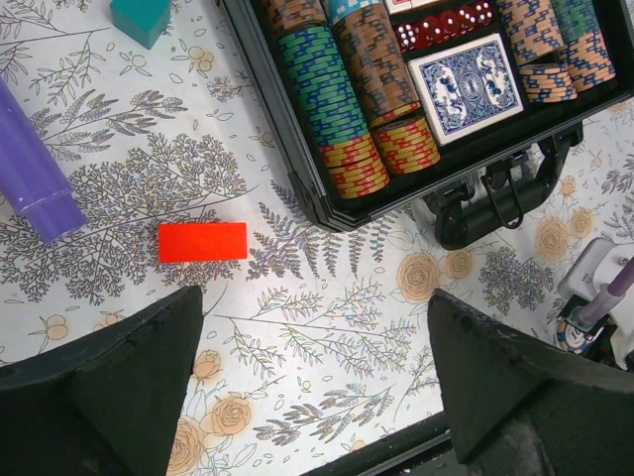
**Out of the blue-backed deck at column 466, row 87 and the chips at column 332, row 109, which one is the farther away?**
The blue-backed deck.

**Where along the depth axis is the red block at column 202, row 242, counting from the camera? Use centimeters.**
The camera is 26.7 centimeters from the red block at column 202, row 242.

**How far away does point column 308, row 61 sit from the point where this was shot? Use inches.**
It's 10.4 inches away.

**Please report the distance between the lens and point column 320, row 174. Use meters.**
The camera is 0.263 meters from point column 320, row 174.

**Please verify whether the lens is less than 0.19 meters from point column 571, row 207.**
Nope

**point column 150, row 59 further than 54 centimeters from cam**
Nope

